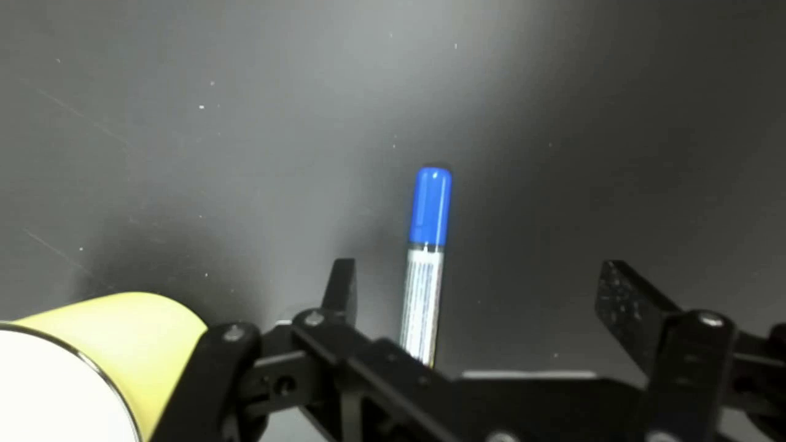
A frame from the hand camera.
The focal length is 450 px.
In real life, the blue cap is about 37 mm long.
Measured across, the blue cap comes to 17 mm.
